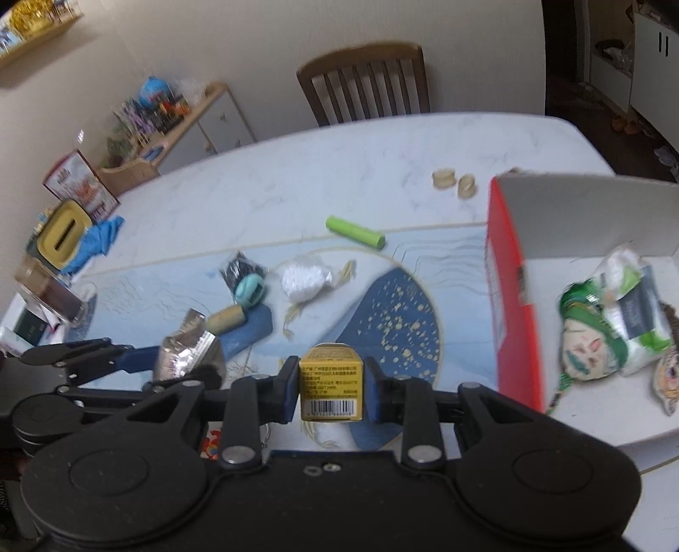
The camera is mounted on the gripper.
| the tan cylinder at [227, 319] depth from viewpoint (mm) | 350 |
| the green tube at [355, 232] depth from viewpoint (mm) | 365 |
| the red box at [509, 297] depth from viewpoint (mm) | 205 |
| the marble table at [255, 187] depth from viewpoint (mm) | 519 |
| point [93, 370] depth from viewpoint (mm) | 169 |
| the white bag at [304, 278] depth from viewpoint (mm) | 335 |
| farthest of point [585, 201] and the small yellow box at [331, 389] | point [585, 201] |
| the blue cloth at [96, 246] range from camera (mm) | 600 |
